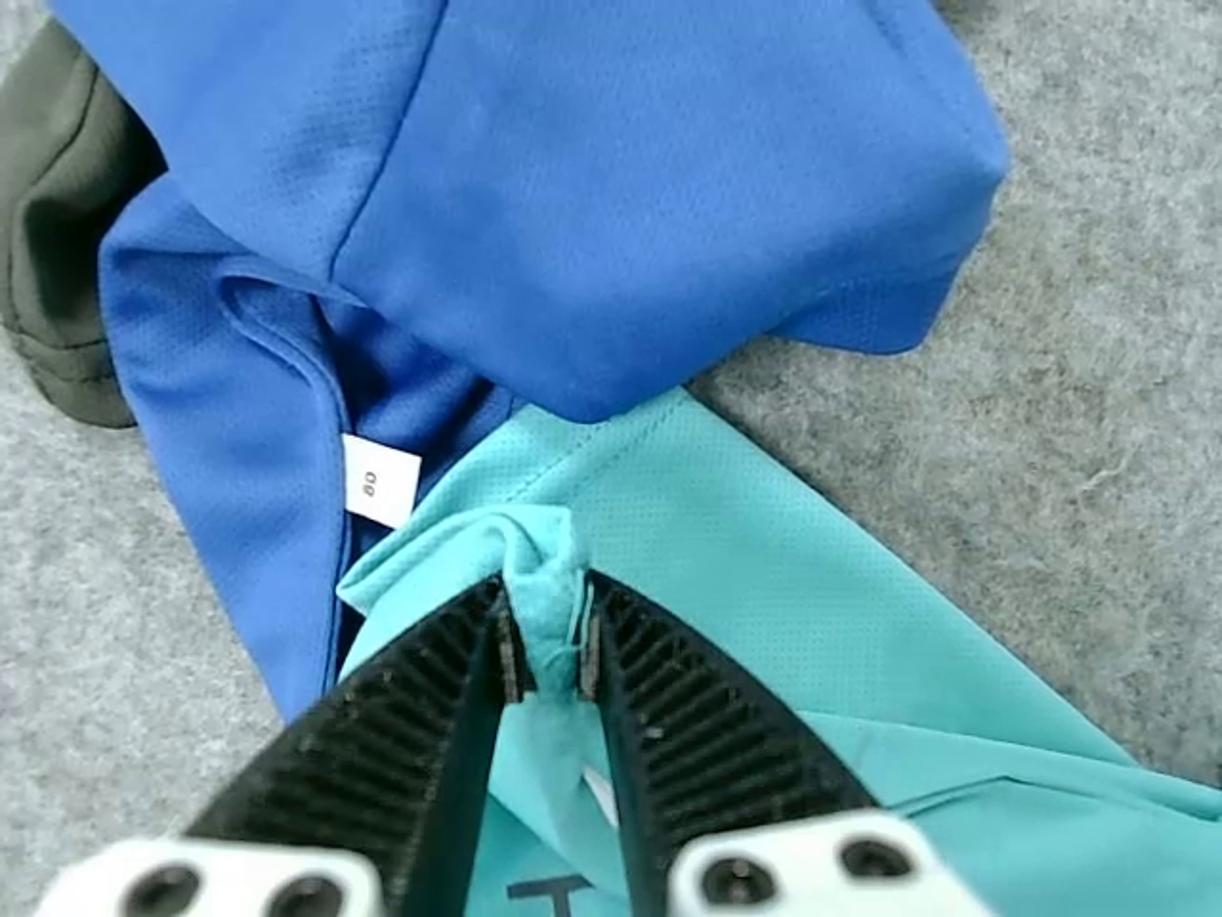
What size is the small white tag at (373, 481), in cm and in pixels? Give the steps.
Physical span ~ 1.3 cm
Endpoints: (363, 517), (385, 446)
Span in the image = sqrt((385 - 363)**2 + (517 - 446)**2) = 74 px
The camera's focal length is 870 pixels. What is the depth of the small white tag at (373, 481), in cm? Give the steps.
Distance from the camera = focal length * physical span / span in the image = 870 * 1.3 / 74 = 15.3 cm
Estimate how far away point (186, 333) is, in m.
0.164
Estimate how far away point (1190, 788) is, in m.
0.158
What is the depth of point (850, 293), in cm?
13.3
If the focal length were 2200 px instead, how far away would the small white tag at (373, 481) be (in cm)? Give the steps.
Distance from the camera = focal length * physical span / span in the image = 2200 * 1.3 / 74 = 38.6 cm
